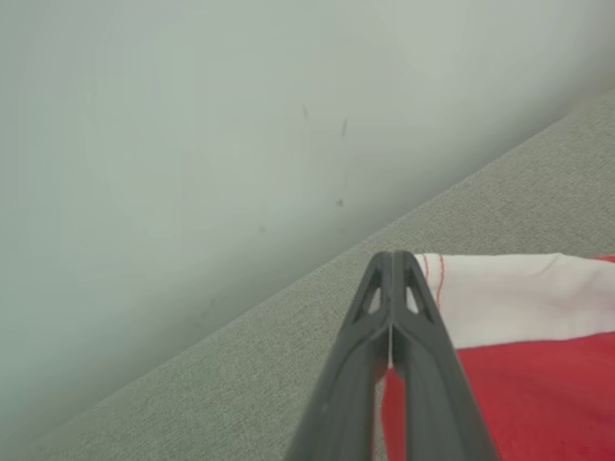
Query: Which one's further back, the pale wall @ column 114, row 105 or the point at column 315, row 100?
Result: That would be the point at column 315, row 100.
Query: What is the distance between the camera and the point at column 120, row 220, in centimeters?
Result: It's 35.4 centimeters away.
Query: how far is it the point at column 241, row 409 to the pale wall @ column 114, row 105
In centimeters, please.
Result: approx 22.2 centimeters
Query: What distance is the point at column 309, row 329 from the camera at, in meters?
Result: Maybe 0.252 meters.
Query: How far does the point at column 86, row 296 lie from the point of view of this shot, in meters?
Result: Around 0.388 meters.
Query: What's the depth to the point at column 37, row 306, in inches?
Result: 14.7 inches, roughly.
